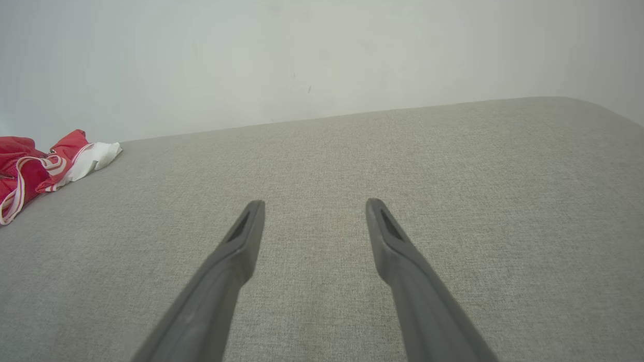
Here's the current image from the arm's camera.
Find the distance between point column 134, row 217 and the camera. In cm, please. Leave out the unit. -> 28.4
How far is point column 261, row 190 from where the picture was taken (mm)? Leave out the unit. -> 285
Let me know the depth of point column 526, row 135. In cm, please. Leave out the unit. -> 30.3
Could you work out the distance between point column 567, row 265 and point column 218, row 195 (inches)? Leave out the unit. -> 12.5
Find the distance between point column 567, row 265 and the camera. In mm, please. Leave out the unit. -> 175
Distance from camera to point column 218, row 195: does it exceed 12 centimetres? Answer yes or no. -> Yes.
